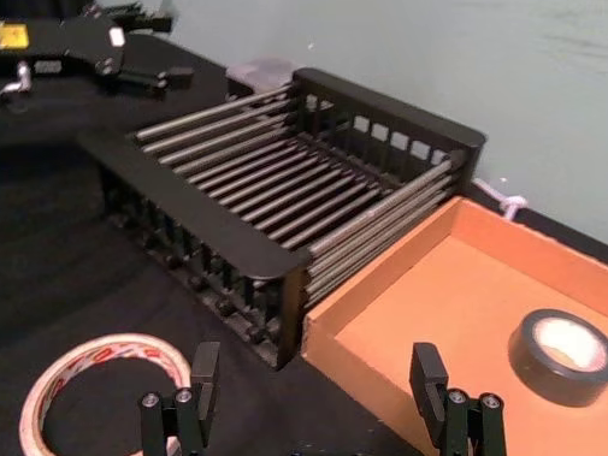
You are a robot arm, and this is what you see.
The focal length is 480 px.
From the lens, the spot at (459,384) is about 301 mm away.
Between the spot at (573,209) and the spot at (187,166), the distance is 371 mm.
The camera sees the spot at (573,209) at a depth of 456 mm.
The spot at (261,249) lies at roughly 260 mm from the camera.
